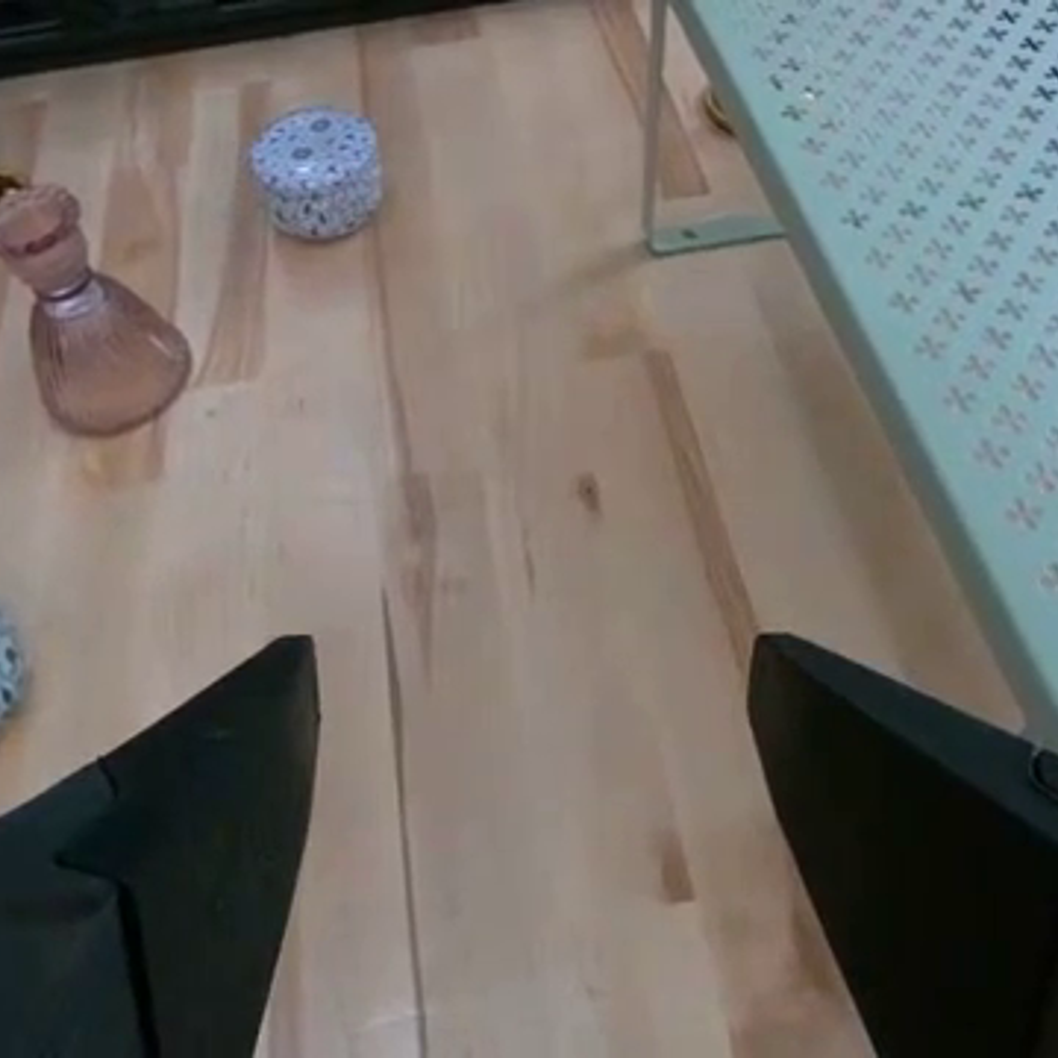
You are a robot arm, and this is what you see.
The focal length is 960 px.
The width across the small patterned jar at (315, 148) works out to 6 centimetres.
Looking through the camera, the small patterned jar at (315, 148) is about 45 centimetres away.
